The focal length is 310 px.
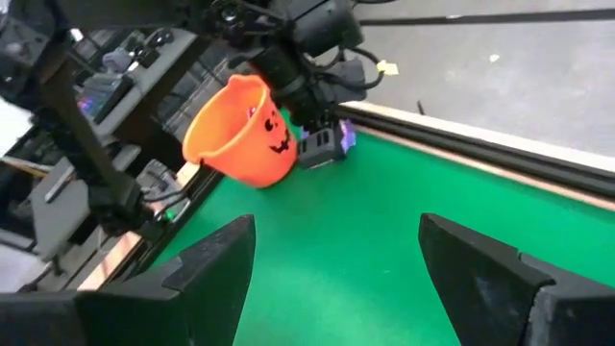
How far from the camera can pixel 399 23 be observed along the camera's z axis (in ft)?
7.239

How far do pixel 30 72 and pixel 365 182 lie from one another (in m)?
0.405

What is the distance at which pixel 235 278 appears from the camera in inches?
3.31

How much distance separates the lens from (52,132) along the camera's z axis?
0.401 meters

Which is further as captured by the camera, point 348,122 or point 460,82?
point 460,82

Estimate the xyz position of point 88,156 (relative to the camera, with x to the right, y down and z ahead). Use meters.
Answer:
(-0.323, -0.025, 0.444)

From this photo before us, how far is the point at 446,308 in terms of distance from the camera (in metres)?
0.090

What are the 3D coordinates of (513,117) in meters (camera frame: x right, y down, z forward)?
(0.865, -0.242, 1.341)

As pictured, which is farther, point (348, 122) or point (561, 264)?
point (348, 122)

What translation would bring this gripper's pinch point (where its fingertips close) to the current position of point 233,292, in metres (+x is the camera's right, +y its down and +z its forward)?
(-0.032, 0.013, -0.027)

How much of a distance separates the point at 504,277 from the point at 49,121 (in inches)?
19.60

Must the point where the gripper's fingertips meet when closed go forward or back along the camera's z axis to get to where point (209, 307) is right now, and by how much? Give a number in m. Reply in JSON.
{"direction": "back", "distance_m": 0.041}

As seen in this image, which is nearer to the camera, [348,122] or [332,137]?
[332,137]

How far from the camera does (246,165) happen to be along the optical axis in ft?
1.537

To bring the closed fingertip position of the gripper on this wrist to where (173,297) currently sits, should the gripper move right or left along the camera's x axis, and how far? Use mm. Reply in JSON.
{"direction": "left", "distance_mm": 35}

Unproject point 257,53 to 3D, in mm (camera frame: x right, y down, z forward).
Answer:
(-62, -131, 340)

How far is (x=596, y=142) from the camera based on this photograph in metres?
1.113

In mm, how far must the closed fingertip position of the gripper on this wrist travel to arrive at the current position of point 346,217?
317

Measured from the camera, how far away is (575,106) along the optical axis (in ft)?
4.027

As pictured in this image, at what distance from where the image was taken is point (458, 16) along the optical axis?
190.6 cm

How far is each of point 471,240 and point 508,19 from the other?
2070 millimetres

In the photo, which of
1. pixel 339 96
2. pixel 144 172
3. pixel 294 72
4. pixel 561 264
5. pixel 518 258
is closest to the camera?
pixel 518 258

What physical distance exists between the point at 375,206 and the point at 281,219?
0.511ft

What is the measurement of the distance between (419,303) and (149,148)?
0.833m

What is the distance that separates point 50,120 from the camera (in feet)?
1.262

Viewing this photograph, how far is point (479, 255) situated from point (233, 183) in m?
0.572

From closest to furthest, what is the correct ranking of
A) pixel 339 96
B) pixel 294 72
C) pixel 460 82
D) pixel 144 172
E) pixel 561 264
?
pixel 561 264 → pixel 294 72 → pixel 339 96 → pixel 144 172 → pixel 460 82
